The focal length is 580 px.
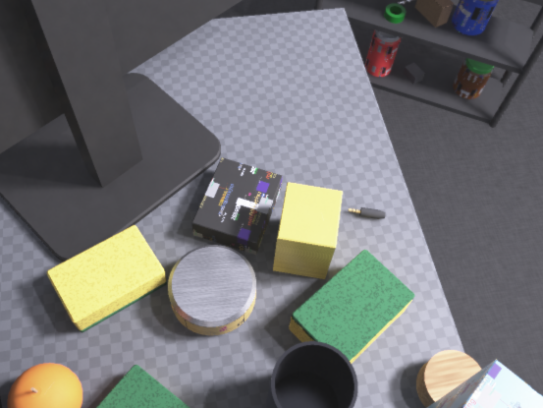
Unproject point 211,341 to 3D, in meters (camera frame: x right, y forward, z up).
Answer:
(-0.058, 0.564, -0.134)

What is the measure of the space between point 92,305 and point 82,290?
1.8 centimetres

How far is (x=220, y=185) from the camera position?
24.45 inches

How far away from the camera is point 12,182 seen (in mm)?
631

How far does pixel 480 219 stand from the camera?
146.4cm

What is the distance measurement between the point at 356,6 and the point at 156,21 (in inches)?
41.90

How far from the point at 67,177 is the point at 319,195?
27.9cm

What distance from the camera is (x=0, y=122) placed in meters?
0.504

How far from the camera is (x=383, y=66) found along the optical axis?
5.330ft

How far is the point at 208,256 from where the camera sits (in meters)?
0.572

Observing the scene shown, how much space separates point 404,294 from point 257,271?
0.151 meters

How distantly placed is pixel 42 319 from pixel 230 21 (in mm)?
450

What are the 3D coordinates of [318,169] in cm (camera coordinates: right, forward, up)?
(5.5, 67.2, 4.0)

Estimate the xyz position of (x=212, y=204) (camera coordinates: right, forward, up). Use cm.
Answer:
(-6.1, 60.9, 0.0)

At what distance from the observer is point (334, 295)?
0.552 meters

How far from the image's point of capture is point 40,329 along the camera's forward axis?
22.12 inches

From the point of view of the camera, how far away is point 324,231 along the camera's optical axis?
0.545m
